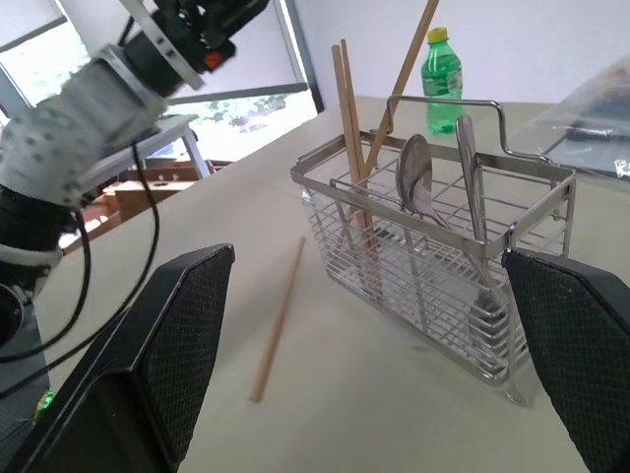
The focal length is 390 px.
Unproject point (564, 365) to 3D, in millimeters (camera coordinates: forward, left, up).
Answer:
(75, -50, -25)

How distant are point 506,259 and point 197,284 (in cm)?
7.7

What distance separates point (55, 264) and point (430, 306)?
289 mm

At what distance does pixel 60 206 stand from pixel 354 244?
23.5 cm

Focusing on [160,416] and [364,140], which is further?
[364,140]

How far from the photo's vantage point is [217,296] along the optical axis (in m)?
0.09

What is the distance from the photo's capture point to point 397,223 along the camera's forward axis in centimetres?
25.9

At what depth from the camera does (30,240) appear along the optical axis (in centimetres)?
26.7

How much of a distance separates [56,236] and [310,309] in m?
0.23

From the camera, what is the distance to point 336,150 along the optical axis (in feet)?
1.19

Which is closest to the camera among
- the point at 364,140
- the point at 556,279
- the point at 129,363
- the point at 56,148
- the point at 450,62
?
the point at 129,363

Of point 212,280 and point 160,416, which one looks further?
point 212,280

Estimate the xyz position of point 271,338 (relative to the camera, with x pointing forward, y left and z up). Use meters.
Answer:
(0.382, 0.038, -0.100)

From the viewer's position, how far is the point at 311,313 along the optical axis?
0.40 metres

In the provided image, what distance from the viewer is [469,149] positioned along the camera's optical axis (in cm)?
27.4

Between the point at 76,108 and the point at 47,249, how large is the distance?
0.338ft

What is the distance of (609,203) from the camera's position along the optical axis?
0.40 metres

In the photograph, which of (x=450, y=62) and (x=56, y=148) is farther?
(x=450, y=62)

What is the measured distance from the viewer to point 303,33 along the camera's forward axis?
3.804 feet

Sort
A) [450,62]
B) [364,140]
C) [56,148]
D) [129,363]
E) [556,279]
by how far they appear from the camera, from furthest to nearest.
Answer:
[450,62]
[364,140]
[56,148]
[556,279]
[129,363]

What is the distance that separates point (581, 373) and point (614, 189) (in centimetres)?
44.6

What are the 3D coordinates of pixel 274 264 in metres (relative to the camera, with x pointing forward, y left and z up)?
(0.481, 0.044, -0.035)

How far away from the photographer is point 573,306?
0.07 metres
